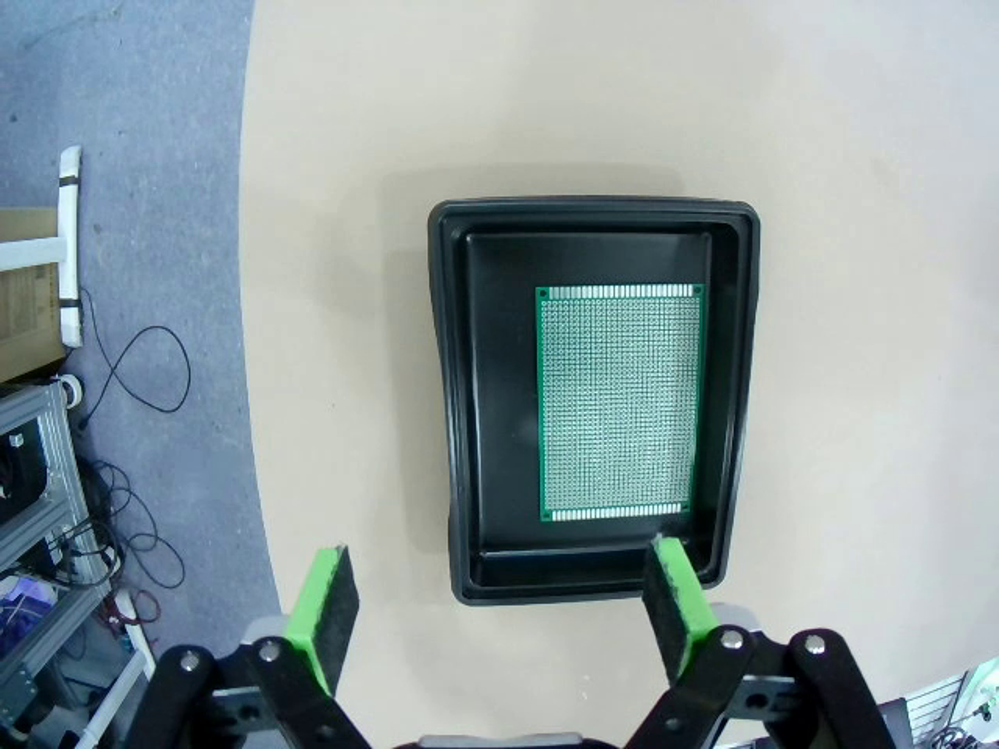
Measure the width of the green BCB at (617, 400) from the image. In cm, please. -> It's about 7.9 centimeters across.
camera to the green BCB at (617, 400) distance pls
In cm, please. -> Maybe 26.4 centimeters.
